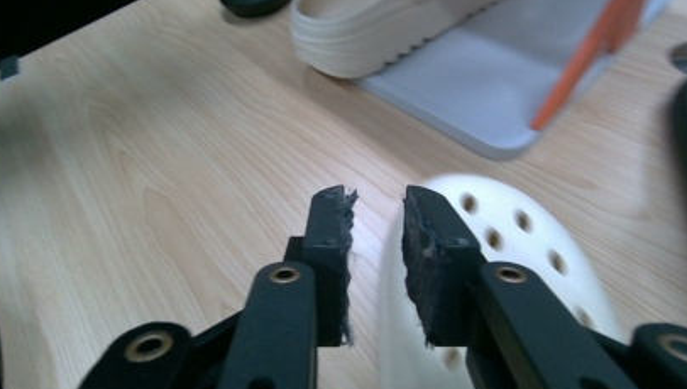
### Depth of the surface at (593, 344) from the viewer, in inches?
2.1 in

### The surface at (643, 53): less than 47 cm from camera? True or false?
true

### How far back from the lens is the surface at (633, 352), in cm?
5.8 cm

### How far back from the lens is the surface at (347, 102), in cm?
31.4 cm

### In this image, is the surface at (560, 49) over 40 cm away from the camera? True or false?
false

